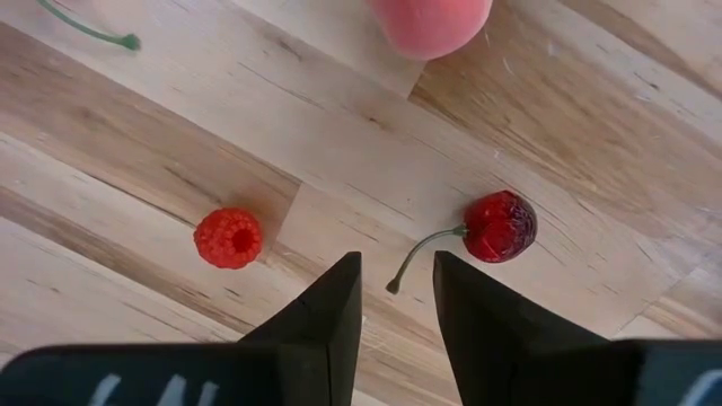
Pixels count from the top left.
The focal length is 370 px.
What left-right and up-down translation of the end effector aligns it with the pink fruit, leaving depth alone?

Right by 4 millimetres, up by 66 millimetres

What's the approach distance from the fingertips to the raspberry?

Around 21 millimetres

Compared with the jaws, is the dark red cherry on the left or the right?

Right

Do we move right or left to line up with the raspberry?

Left

